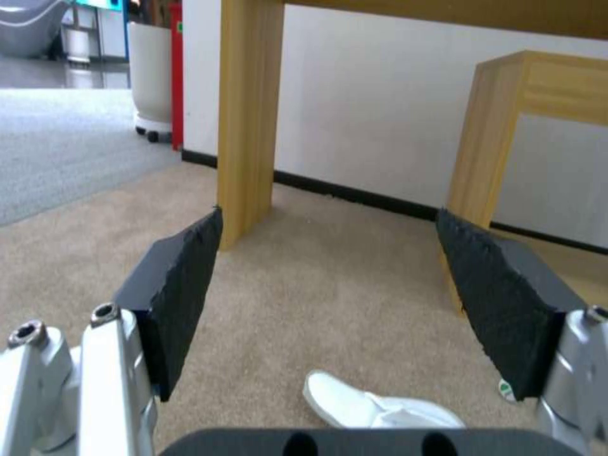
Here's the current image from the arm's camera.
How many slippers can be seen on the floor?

There is one slipper on the floor.

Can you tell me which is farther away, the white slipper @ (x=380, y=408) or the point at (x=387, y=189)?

The point at (x=387, y=189) is further.

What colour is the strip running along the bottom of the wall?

Black

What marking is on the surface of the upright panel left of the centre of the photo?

Wood grain

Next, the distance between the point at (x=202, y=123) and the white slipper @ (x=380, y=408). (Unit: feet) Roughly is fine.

Just about 5 ft.

